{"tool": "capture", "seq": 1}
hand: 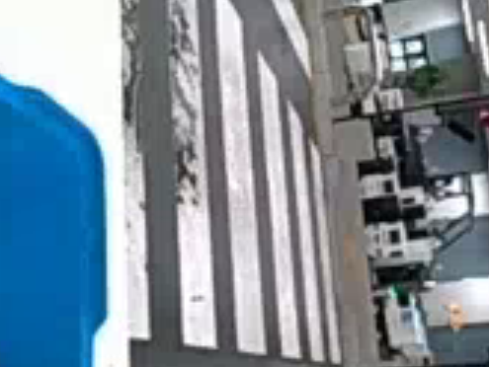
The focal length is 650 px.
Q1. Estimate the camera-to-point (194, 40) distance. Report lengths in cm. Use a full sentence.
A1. In this image, the depth of point (194, 40) is roughly 347 centimeters.

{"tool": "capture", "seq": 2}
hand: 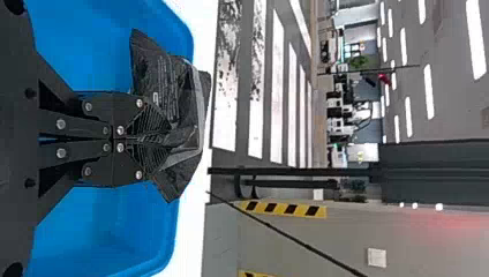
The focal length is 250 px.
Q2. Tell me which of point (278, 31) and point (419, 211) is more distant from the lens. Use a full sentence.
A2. Between point (419, 211) and point (278, 31), the one that lies farther from the camera is point (278, 31).

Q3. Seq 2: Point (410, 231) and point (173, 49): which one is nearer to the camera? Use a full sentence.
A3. Point (410, 231) and point (173, 49) differ in depth, and the closer of them is point (173, 49).

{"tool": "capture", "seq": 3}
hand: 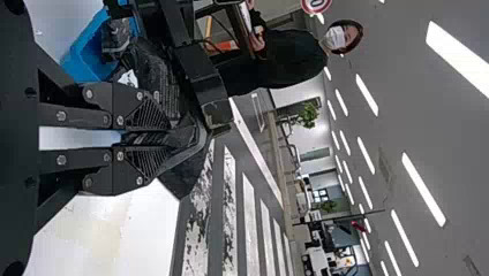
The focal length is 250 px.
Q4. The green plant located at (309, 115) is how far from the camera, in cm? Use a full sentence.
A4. The camera is separated from the green plant located at (309, 115) by 894 centimeters.

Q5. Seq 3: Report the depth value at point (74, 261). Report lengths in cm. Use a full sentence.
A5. The z-distance from the camera to point (74, 261) is 35 centimeters.

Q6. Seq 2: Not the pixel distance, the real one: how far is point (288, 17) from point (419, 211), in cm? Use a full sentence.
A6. The distance from point (288, 17) to point (419, 211) is 392 centimeters.

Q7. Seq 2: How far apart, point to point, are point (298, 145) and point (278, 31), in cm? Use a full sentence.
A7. Taking depth into account, point (298, 145) and point (278, 31) are 223 centimeters apart.

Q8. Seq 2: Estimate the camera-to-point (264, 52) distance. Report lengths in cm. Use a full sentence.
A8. Point (264, 52) has a depth from the camera of 327 centimeters.

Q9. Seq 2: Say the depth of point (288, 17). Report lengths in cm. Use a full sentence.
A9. The distance between the lens and point (288, 17) is 460 centimeters.

